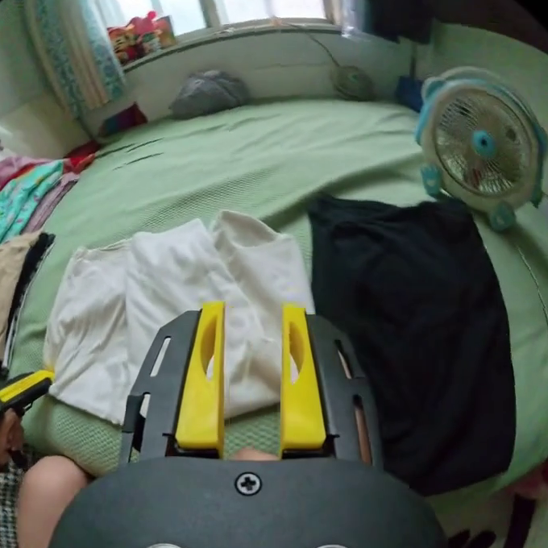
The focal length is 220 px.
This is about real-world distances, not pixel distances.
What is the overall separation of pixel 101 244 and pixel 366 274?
18.98 inches

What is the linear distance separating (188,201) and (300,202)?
0.223 m

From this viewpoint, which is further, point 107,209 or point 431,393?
point 107,209

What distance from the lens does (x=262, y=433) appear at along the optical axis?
0.587ft

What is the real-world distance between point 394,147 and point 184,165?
579mm

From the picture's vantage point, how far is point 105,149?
93.5 centimetres

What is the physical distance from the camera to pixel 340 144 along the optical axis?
1.819ft

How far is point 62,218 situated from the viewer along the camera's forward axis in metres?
0.531

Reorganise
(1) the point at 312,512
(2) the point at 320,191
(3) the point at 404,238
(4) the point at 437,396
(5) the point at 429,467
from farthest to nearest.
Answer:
1. (2) the point at 320,191
2. (3) the point at 404,238
3. (4) the point at 437,396
4. (5) the point at 429,467
5. (1) the point at 312,512

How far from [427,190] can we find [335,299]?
37.2cm

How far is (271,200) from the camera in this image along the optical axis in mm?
396

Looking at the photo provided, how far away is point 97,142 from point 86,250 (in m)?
1.189

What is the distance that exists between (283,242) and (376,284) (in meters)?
0.129

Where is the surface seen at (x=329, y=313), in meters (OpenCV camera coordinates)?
(0.059, 0.040, 0.232)

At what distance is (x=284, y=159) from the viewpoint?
49.5 centimetres

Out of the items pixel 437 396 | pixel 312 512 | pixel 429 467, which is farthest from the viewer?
pixel 437 396

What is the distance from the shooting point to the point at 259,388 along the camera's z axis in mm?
206

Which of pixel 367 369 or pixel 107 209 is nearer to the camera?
pixel 367 369

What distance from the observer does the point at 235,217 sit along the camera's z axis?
1.043ft

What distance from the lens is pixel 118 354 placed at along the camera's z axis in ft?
0.801

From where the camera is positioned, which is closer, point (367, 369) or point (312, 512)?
point (312, 512)

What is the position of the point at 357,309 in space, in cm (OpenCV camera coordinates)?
(8.9, 3.6, 22.9)

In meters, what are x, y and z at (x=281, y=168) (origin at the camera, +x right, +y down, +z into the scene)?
(0.019, -0.227, 0.464)
